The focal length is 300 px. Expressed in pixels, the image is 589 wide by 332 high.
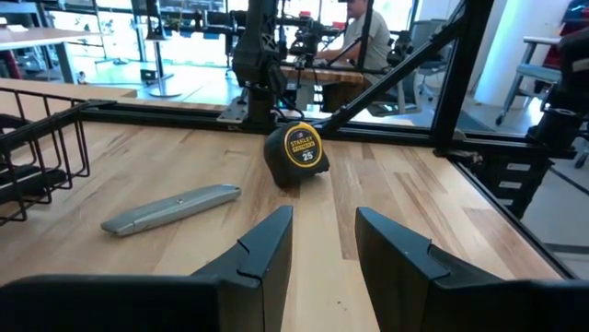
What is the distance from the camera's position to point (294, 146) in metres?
0.402

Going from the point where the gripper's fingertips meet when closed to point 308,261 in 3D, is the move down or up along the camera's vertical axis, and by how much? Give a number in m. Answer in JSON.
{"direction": "down", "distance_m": 0.075}

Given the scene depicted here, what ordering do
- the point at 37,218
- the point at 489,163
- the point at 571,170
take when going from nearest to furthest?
the point at 37,218
the point at 489,163
the point at 571,170

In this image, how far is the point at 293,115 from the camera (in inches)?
25.38

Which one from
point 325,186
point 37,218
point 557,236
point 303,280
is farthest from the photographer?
point 557,236

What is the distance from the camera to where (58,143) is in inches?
19.07

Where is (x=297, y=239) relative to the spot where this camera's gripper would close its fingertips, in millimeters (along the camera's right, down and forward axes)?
(-10, 59, 222)

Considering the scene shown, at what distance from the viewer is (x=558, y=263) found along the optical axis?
325 mm

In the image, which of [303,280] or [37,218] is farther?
[37,218]

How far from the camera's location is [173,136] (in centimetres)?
54.9

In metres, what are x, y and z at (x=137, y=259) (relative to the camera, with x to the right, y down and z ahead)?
(-0.154, 0.087, 0.285)

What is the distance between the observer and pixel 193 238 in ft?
1.041

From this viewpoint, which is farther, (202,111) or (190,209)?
(202,111)

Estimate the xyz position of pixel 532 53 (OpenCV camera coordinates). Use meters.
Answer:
(2.550, -1.253, 3.199)

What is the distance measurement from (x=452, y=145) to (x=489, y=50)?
4.114 m

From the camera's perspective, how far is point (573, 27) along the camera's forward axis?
3333 millimetres

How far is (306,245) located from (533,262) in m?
0.251

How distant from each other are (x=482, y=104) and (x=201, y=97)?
354.8cm

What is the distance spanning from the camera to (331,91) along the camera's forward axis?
205.6 cm

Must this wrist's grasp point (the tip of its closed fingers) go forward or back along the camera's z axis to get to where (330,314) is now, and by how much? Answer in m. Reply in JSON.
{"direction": "forward", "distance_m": 0.139}

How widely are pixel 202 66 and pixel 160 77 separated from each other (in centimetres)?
75.4

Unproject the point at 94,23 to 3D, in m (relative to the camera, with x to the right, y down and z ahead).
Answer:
(-2.500, -1.784, 3.629)

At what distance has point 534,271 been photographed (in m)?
0.312

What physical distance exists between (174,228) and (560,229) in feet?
7.442

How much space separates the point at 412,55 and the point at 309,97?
1535mm

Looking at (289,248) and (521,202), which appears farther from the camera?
(521,202)

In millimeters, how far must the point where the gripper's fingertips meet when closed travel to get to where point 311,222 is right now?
254
